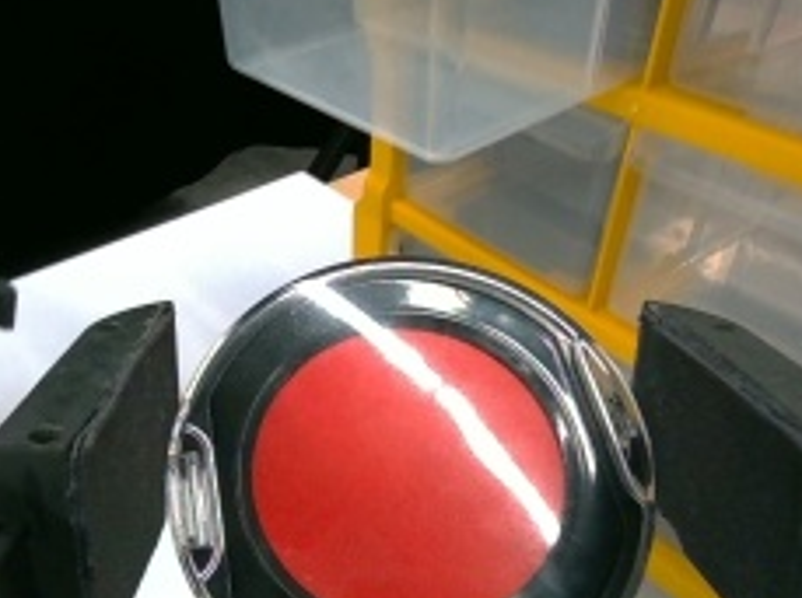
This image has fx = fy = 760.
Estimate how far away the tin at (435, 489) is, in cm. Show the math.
Real span ≈ 5.2 cm
Edges: (169, 489), (653, 489)
Span in pixels = 653 − 169 = 484 px
Distance = focal length × real span / span in pixels = 760 × 5.2 / 484 = 8.2 cm
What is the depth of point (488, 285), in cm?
8.9
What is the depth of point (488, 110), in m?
0.226
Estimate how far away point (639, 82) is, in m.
0.257
